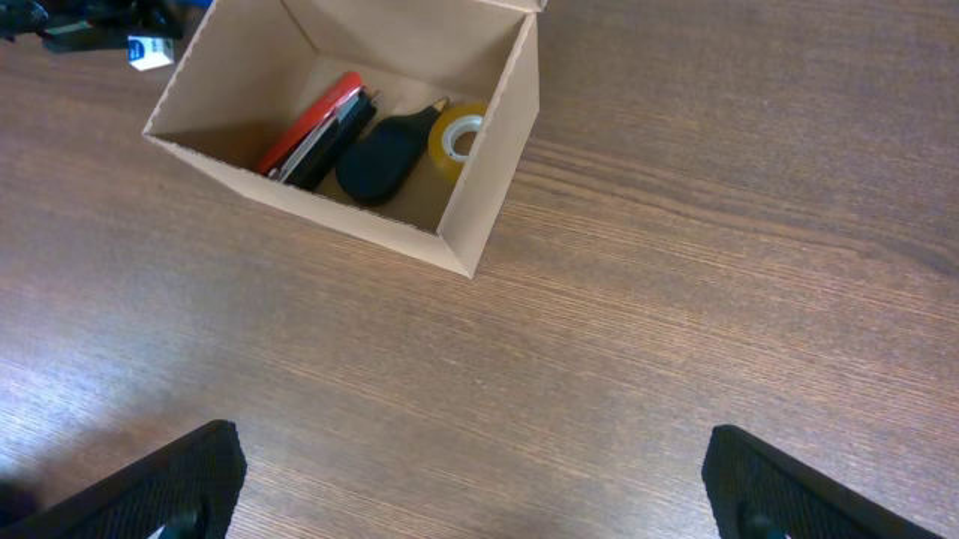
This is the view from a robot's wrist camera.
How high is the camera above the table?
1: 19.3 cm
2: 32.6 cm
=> 2
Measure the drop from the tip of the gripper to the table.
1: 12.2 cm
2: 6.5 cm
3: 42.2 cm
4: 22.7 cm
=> 4
